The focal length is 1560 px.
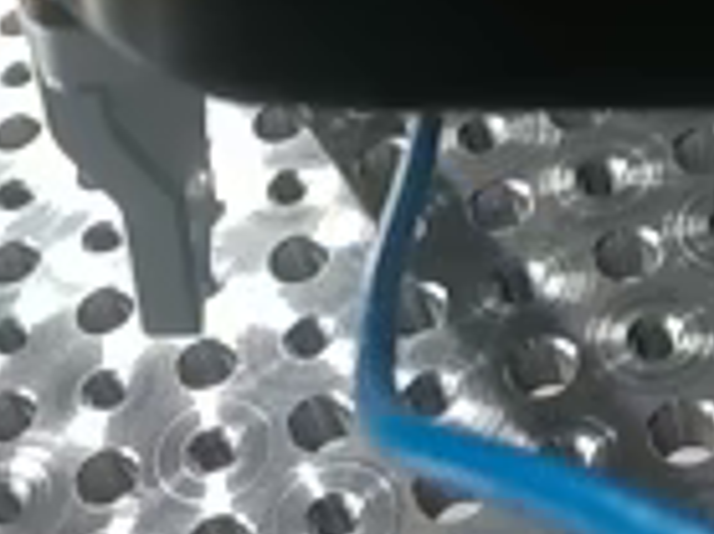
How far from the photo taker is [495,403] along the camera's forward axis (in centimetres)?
18.9

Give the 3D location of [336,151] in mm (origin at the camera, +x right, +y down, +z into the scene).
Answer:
(-3, -17, 224)

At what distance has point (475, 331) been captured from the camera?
0.647ft

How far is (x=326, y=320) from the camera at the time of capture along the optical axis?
0.204 metres

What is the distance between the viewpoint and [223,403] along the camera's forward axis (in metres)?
0.200

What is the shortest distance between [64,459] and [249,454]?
0.083 feet

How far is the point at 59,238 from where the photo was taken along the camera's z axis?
0.747 feet

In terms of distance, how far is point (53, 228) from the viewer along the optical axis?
9.05 inches

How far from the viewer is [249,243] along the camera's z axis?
21.7 centimetres

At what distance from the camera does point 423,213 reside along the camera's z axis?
0.212 metres

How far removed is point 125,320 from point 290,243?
0.025 metres

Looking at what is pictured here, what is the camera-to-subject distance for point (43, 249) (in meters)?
0.228

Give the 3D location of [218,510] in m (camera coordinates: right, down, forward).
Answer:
(-0.017, 0.030, 0.190)

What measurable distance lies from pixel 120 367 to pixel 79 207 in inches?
1.29

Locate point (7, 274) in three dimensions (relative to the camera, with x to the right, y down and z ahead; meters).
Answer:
(-0.051, 0.001, 0.226)

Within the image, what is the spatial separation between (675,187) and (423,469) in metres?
0.051

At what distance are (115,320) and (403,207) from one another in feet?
0.140
